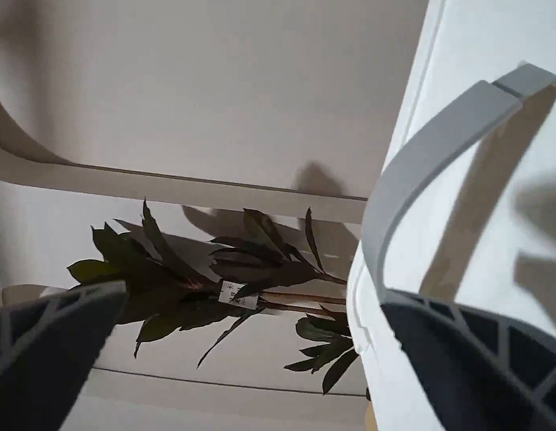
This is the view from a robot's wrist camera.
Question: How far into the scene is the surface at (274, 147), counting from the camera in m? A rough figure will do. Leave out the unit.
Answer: 1.5

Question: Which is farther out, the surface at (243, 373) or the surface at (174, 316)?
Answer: surface at (243, 373)

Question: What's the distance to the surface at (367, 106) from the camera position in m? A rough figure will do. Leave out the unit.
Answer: 1.4

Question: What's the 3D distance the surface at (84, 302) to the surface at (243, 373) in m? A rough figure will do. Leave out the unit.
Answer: 2.3

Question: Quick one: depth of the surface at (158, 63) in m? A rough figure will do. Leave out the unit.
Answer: 1.3

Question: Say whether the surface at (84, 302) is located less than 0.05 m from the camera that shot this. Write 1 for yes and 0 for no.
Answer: 0

